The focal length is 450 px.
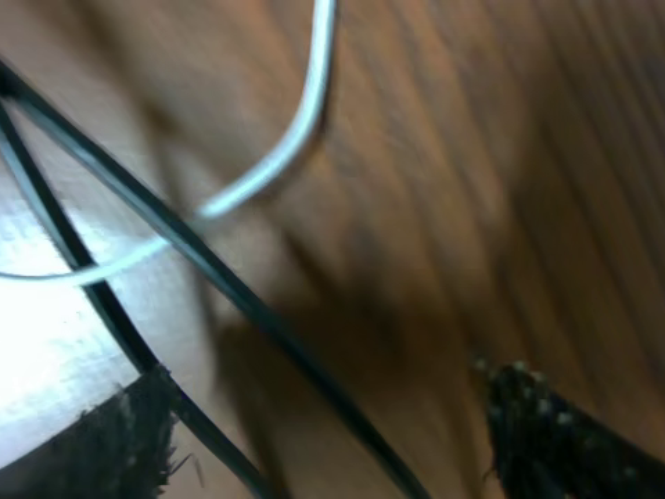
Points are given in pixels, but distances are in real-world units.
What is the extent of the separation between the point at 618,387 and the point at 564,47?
93mm

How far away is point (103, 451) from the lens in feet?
0.249

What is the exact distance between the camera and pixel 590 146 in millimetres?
118

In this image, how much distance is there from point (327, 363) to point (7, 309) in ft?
0.270

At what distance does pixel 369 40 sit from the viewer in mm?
110

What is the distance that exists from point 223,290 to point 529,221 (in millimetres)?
82

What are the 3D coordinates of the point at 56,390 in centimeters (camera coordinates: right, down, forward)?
(-7.1, 3.6, 11.4)

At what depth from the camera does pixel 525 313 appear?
122 mm

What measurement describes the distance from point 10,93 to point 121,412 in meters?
0.080

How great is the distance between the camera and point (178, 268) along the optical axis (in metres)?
0.112

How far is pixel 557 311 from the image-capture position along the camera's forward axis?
4.82 inches

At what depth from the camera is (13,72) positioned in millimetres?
103

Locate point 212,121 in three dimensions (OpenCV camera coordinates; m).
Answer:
(-0.029, -0.031, 0.109)

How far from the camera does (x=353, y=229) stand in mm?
115

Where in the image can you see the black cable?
[230, 297]
